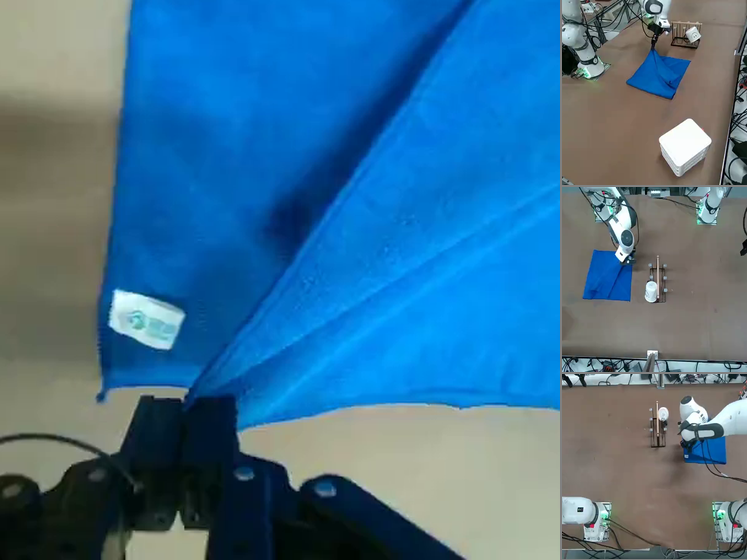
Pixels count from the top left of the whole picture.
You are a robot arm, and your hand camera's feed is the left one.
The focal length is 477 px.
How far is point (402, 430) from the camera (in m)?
0.301
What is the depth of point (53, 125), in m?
0.187
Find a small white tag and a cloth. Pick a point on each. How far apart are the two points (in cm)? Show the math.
Small white tag: at (145, 323), depth ≈ 22.5 cm
Cloth: at (312, 131), depth ≈ 20.3 cm
Gap across the image ≈ 11.3 cm
Depth gap = 22.5 - 20.3 = 2.2 cm
Straight-line distance = √(gap across the image² + depth gap²) = √(11.3² + 2.2²) = 11.5 cm
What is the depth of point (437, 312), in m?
0.251
